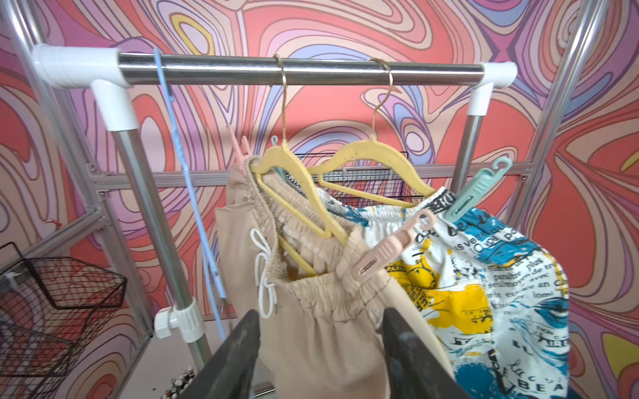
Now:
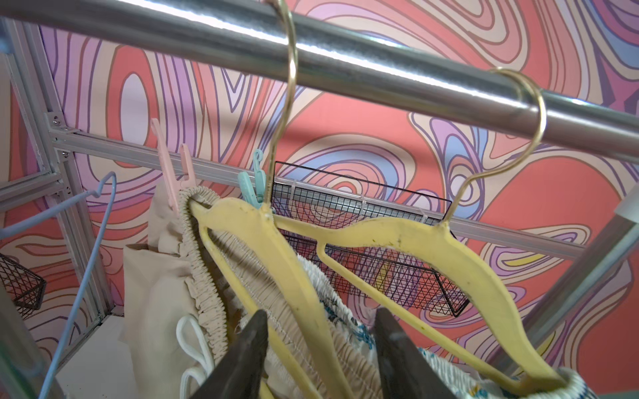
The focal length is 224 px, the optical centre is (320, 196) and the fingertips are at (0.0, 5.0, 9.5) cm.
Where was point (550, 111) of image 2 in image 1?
[394, 70]
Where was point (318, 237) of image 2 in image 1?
[316, 173]
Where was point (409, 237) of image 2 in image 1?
[360, 151]
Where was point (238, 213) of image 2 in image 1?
[274, 155]
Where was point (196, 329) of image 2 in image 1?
[259, 234]
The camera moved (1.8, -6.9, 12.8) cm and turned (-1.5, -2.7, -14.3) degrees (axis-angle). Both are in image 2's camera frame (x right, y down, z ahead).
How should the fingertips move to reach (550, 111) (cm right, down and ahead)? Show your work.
Match in image 1: (394, 70)
Lens distortion: small
Without the rotation = (394, 70) rotated by (1.5, 2.7, 14.3) degrees = (438, 84)
Shift in x = 438 − 550 = -112 px
Pixels from centre = 438 − 320 = 118 px
Depth = (focal length × move right − pixels from centre × move ahead) ÷ shift = (224 × 1.8 − 118 × 12.8) ÷ (-112) = (403.2 − 1510.4) ÷ (-112) = -1107.2 ÷ (-112) = 9.9 cm
Right of the camera ≈ 10.2 cm
Down from the camera ≈ -3.5 cm
Offset = (right, down, depth) − fingertips = (10.2, -3.5, 9.9) − (0.0, 5.0, 9.5) = (10.2, -8.5, 0.4) cm
Would closing now pinch that exact spot? no
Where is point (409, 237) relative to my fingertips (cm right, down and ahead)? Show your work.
Match in image 1: (360, 151)
Lens distortion: small, but non-square pixels can throw off triangulation
Estimated depth ≈ 14.1 cm
Right of the camera ≈ 5.6 cm
Down from the camera ≈ 2.4 cm
Offset = (right, down, depth) − fingertips = (5.6, 2.4, 14.1) − (0.0, 5.0, 9.5) = (5.6, -2.6, 4.6) cm
Would closing now pinch that exact spot? no
